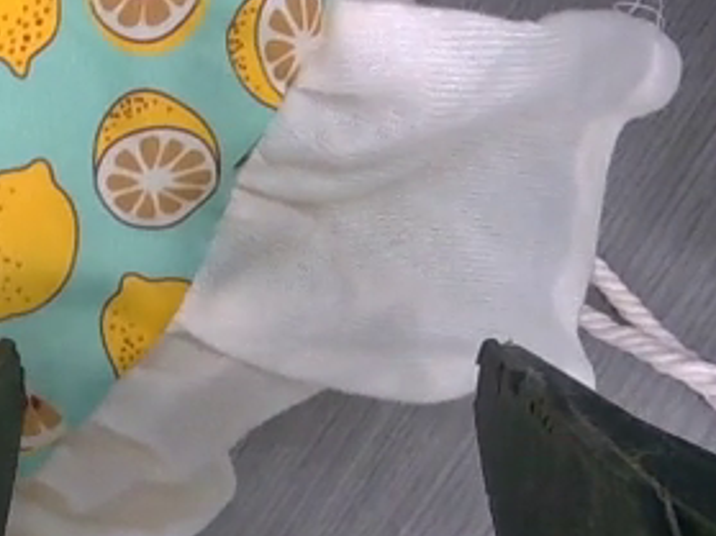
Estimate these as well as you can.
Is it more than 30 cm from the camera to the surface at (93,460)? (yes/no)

No

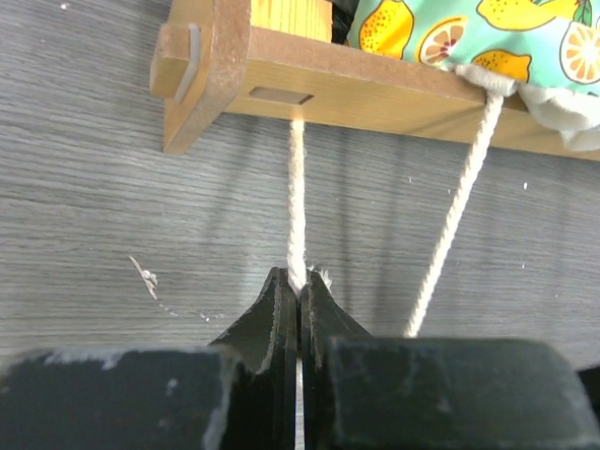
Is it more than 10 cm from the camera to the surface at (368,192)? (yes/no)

Yes

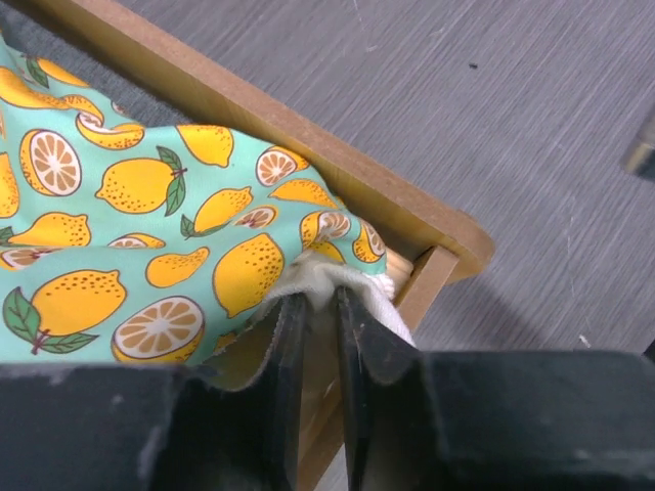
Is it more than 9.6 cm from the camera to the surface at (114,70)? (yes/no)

Yes

